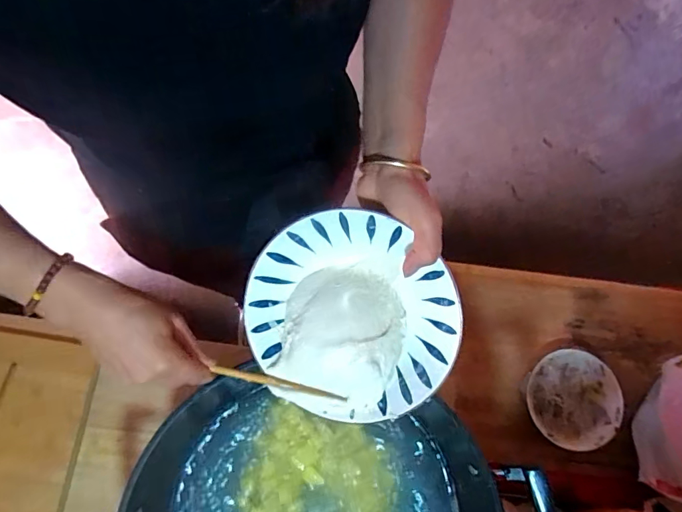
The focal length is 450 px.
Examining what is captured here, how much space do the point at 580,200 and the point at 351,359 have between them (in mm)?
1519

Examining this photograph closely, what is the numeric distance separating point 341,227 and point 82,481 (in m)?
0.555

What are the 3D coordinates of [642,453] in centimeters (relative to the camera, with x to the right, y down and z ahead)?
(54.7, 35.9, 81.2)

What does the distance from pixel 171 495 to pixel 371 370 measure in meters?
0.286

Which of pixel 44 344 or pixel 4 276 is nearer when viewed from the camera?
pixel 4 276

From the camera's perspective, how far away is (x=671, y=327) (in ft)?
3.098

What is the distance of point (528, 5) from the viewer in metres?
1.813

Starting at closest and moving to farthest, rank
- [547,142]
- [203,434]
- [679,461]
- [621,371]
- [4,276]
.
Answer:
1. [4,276]
2. [203,434]
3. [679,461]
4. [621,371]
5. [547,142]

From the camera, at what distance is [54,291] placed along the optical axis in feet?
1.134

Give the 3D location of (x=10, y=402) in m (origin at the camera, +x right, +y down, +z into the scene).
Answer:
(-0.465, 0.207, 0.631)

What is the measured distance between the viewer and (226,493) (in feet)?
1.688

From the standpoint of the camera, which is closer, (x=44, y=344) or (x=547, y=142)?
(x=44, y=344)

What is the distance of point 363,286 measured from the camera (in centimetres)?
42.9

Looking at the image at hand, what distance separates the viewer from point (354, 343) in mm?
397

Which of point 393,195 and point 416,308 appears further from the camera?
point 416,308

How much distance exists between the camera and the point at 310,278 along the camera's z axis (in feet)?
1.453

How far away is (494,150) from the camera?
66.17 inches

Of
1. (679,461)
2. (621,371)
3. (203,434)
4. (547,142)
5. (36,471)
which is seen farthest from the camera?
(547,142)

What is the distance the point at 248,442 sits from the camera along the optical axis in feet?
1.716

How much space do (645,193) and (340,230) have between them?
175.6 centimetres

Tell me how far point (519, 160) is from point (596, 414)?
3.429 feet

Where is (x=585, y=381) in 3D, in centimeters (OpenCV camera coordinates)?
(48.0, 24.6, 87.9)

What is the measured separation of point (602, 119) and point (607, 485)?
143.1 cm
